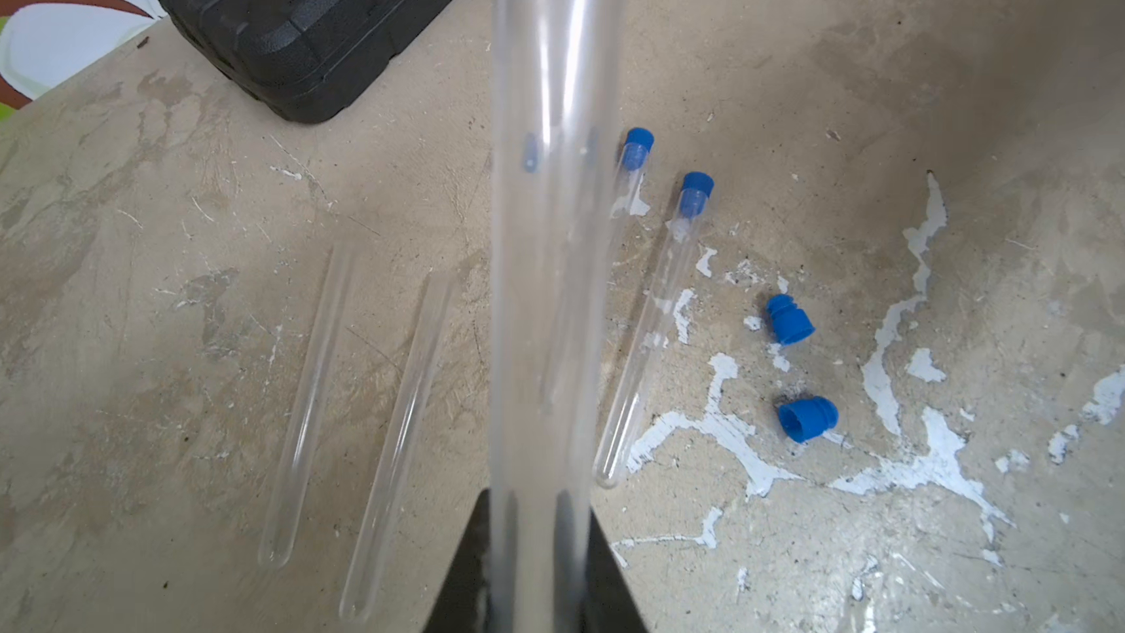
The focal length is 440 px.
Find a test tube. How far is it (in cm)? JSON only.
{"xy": [679, 249], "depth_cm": 24.5}
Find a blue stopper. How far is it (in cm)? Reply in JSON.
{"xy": [792, 326], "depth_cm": 21.1}
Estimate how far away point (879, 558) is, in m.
0.18
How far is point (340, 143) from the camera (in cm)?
29.5
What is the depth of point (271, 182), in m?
0.29
